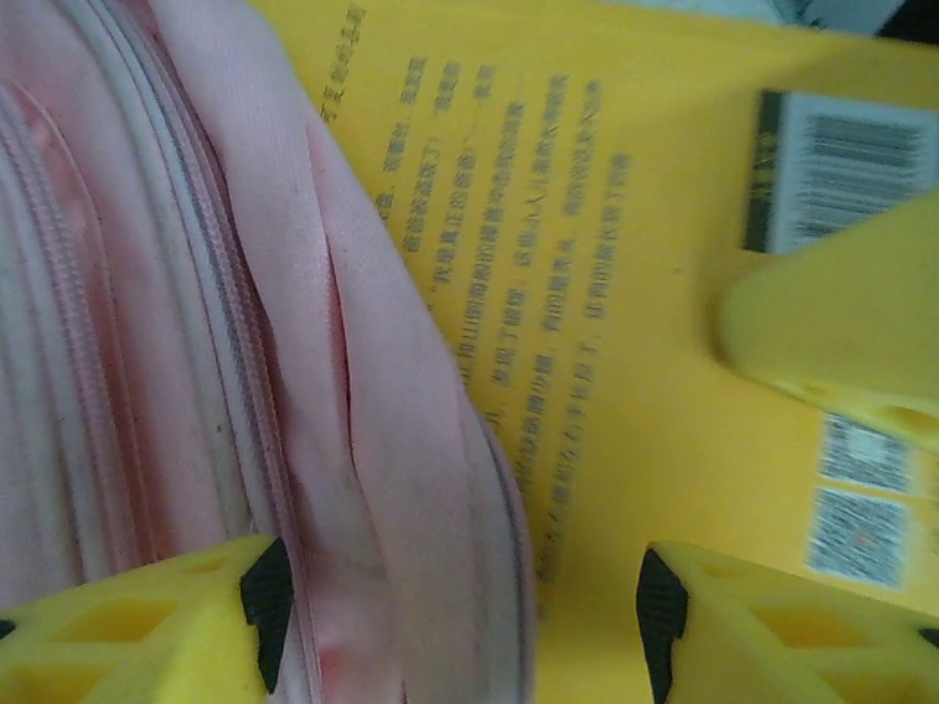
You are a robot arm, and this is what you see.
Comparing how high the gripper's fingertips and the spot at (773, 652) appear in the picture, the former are higher.
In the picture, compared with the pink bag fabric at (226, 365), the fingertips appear lower.
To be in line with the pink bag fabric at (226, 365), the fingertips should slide 4.4 cm left.
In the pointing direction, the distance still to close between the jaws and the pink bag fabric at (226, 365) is 2.6 cm.
